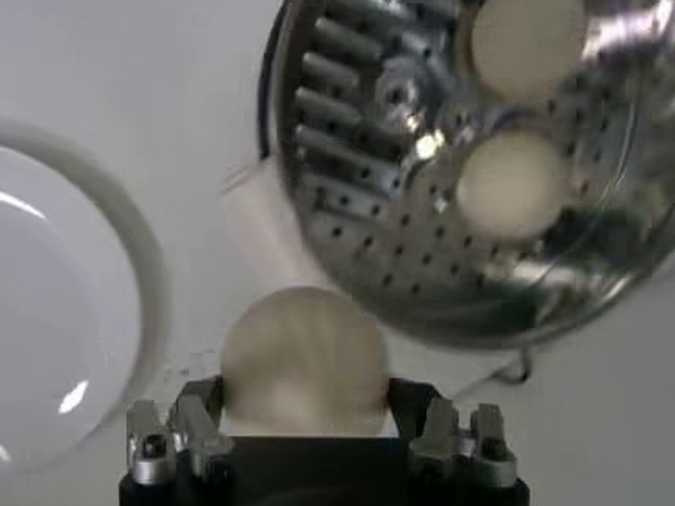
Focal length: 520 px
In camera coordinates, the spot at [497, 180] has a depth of 0.38 meters.
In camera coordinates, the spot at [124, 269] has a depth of 0.46 meters.
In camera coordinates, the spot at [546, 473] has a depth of 0.65 meters.
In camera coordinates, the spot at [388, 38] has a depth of 0.37 meters.
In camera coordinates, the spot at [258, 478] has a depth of 0.15 meters.
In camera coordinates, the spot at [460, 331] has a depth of 0.36 meters.
